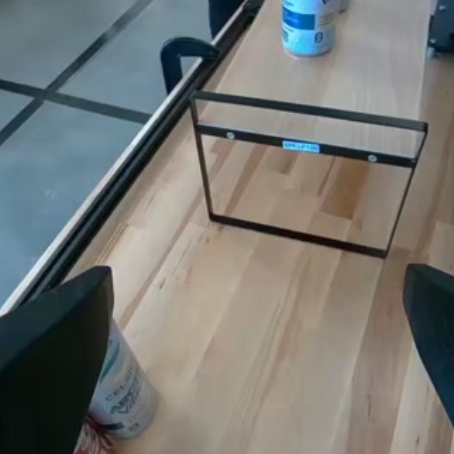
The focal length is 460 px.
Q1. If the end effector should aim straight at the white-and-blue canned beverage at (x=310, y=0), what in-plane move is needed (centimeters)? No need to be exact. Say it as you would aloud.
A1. Right: eight centimetres and up: ten centimetres.

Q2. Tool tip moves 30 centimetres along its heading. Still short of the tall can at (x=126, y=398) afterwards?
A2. No.

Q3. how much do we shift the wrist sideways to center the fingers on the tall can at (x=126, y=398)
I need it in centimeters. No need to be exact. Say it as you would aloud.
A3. Left: eight centimetres.

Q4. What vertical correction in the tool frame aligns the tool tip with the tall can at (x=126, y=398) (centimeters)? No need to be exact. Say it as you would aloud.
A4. Down: twenty centimetres.

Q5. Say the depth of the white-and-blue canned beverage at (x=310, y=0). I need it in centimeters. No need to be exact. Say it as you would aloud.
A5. Forty-four centimetres.

